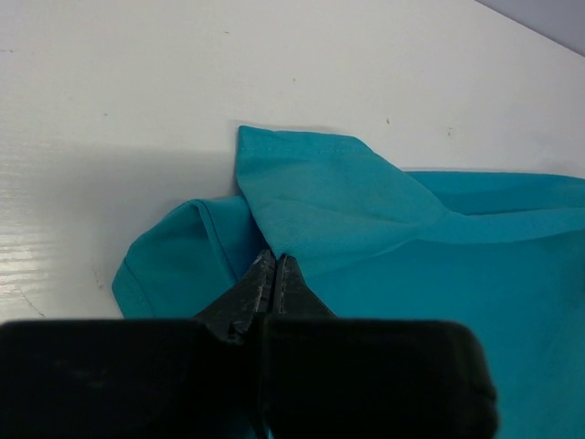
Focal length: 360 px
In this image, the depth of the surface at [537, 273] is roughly 14 in.
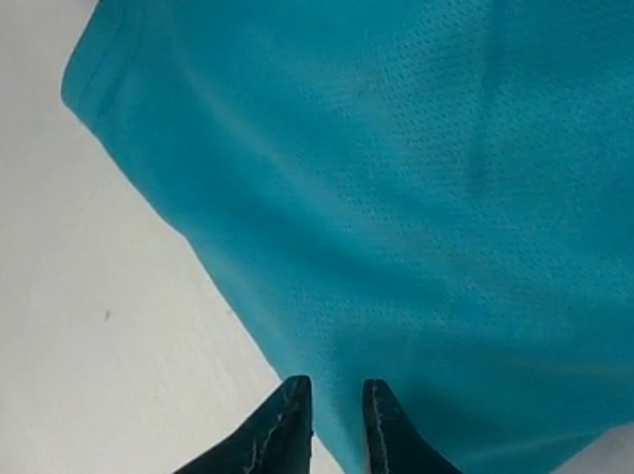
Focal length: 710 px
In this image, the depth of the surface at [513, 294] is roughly 6 in.
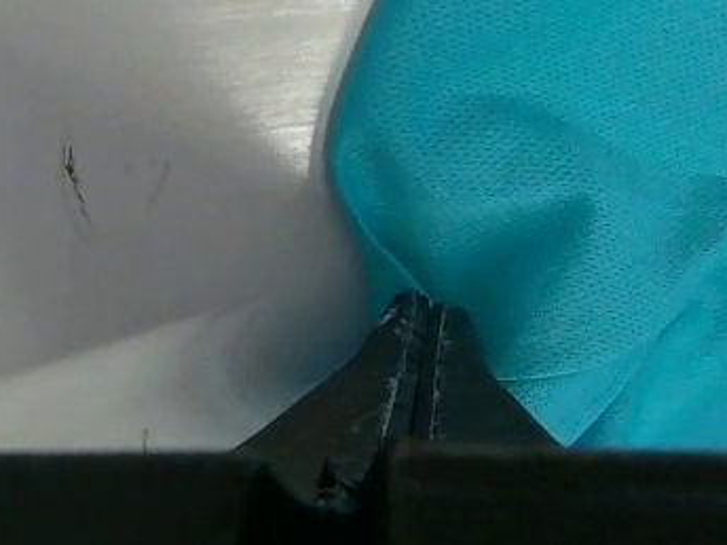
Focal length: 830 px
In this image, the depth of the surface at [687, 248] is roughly 7 in.
